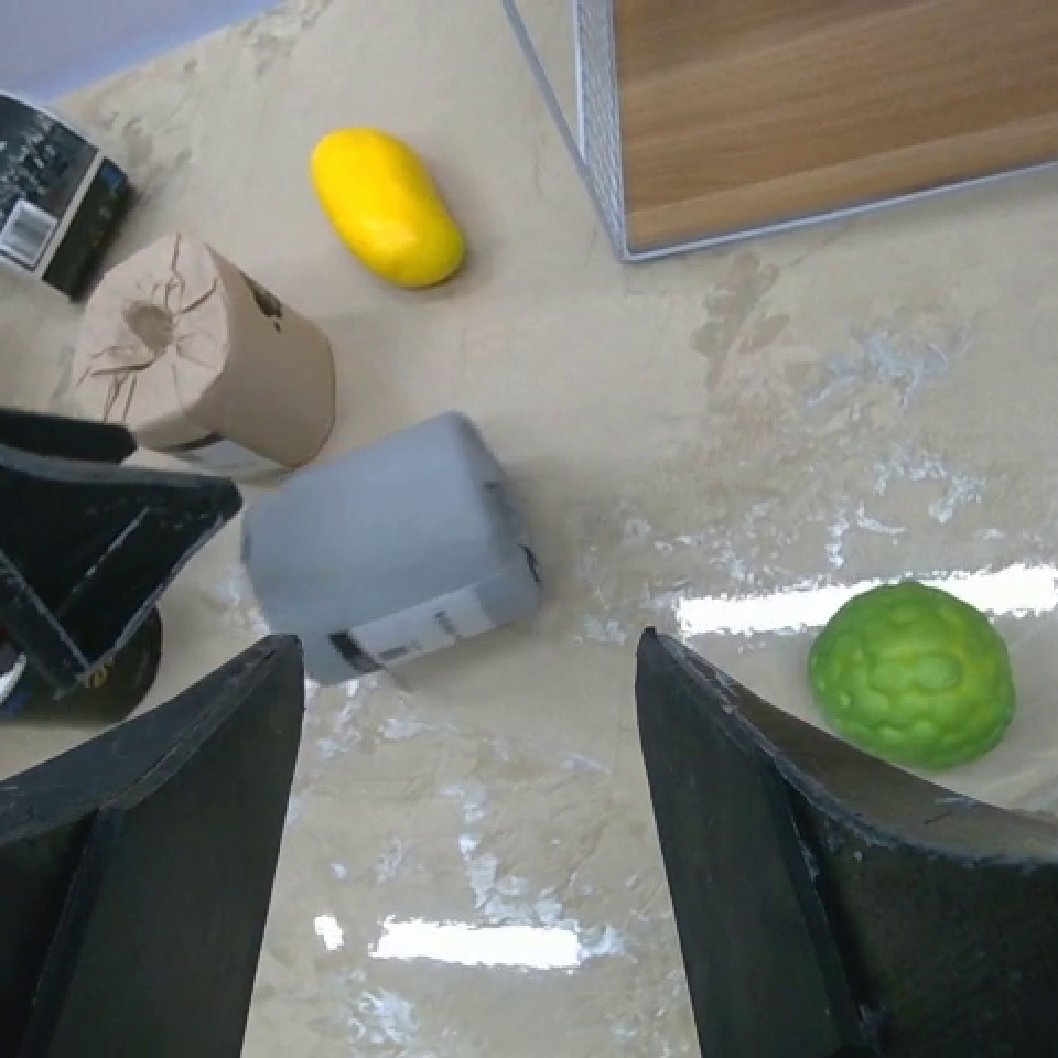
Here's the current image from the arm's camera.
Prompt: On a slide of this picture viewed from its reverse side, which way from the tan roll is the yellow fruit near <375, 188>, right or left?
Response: left

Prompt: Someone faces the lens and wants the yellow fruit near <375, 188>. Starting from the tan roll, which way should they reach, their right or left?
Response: left

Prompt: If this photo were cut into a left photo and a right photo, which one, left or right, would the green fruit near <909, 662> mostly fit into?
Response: right

